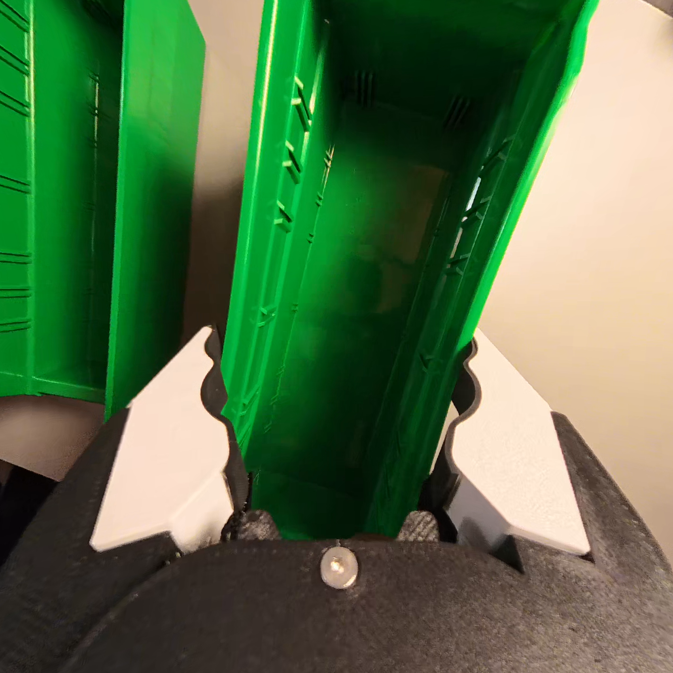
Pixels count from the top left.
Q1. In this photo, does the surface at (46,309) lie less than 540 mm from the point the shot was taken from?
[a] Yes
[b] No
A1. a

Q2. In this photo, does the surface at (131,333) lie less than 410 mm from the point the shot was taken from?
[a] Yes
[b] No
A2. a

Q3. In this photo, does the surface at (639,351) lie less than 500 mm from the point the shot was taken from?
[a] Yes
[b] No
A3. a

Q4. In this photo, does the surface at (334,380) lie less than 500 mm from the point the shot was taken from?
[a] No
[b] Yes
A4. b

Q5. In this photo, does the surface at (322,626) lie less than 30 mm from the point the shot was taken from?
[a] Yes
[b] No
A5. b

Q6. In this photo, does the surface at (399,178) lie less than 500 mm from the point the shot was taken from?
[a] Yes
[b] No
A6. a

